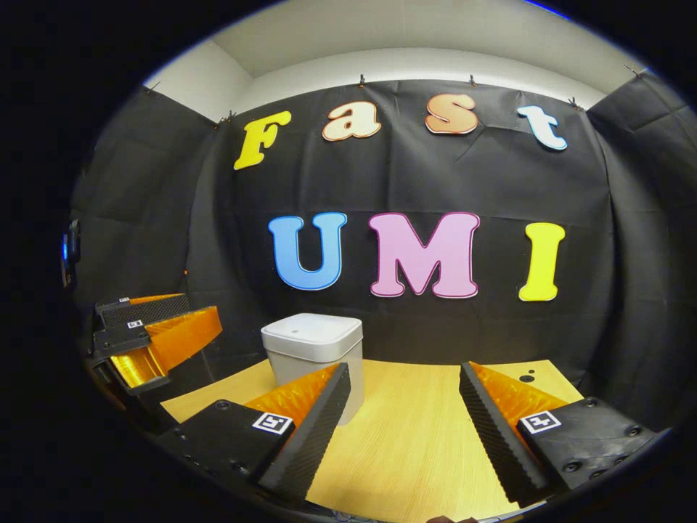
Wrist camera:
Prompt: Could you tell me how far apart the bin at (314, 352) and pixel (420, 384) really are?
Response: ~445mm

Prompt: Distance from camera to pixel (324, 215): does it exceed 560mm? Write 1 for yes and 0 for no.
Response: 1

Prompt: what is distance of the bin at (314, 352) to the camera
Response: ~431mm

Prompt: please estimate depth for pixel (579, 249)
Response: ~527mm

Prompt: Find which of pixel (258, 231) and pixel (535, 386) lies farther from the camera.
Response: pixel (258, 231)

